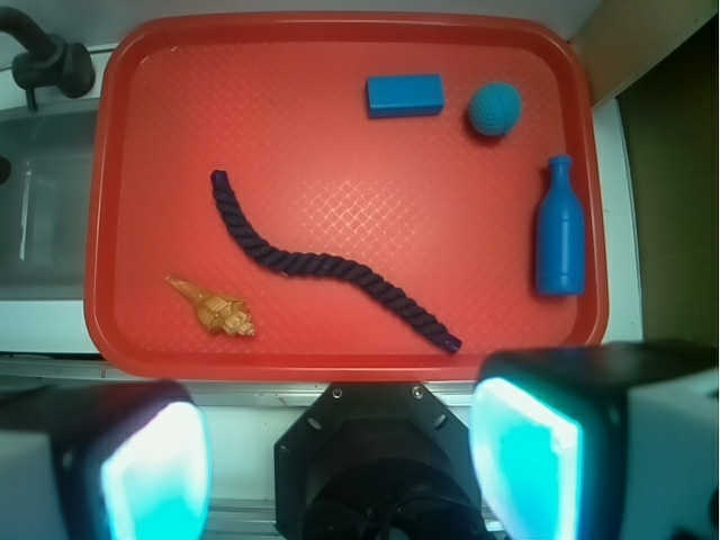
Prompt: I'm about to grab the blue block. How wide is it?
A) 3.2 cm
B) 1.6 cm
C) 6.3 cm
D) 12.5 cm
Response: A

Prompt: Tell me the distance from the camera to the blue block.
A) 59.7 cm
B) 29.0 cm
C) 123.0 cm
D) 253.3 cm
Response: B

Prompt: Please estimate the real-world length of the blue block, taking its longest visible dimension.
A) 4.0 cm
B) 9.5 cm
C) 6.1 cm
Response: C

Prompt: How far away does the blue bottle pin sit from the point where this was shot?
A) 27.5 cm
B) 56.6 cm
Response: A

